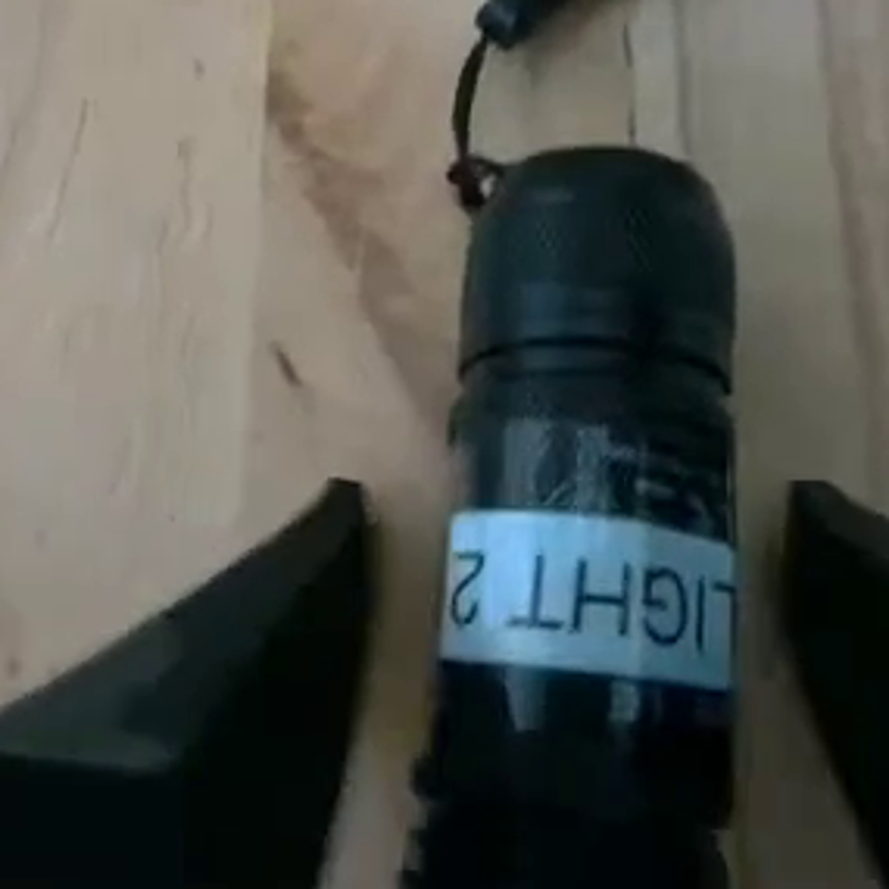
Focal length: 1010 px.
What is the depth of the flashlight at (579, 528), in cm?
8.6
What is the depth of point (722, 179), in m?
0.119
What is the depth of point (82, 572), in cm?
10.5
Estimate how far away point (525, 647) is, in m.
0.080
